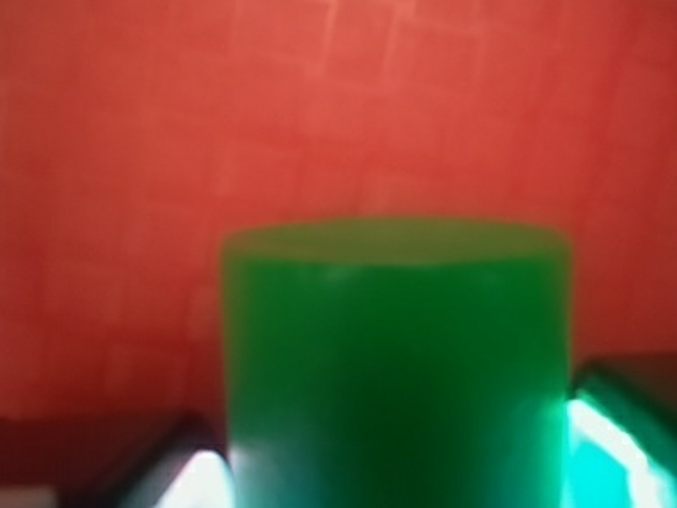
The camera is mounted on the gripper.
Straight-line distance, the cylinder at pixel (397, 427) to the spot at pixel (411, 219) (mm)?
24 mm

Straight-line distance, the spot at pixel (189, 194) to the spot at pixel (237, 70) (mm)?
14 mm

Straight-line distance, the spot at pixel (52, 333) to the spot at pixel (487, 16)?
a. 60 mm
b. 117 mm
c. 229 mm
a

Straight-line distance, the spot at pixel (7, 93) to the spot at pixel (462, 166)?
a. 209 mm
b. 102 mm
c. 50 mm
c

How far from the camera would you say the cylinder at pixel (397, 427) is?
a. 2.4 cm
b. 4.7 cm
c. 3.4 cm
b

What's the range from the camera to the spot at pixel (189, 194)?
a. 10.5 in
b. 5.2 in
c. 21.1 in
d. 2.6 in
d

